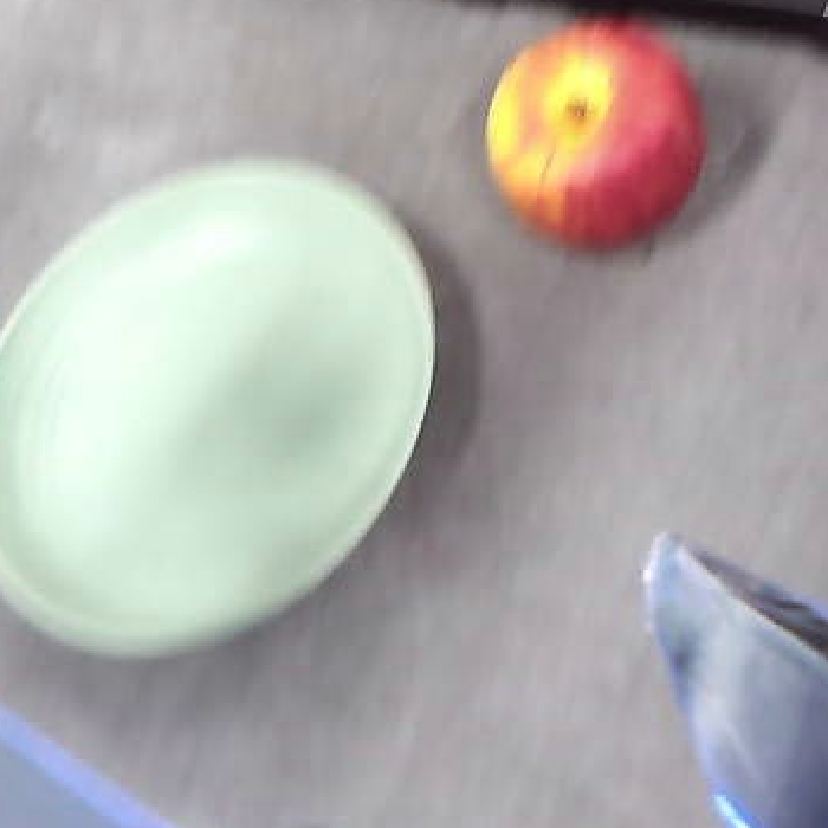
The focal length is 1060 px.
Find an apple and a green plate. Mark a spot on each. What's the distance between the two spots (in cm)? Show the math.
Apple: at (594, 119), depth ~ 35.0 cm
Green plate: at (202, 398), depth ~ 43.8 cm
Difference across the image ~ 16.6 cm
Depth difference = 43.8 - 35.0 = 8.8 cm
Straight-line distance = sqrt(difference across the image**2 + depth difference**2) = sqrt(16.6**2 + 8.8**2) = 18.8 cm
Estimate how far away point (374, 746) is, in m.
0.35
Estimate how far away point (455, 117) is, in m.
0.45
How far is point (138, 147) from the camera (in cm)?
52.2
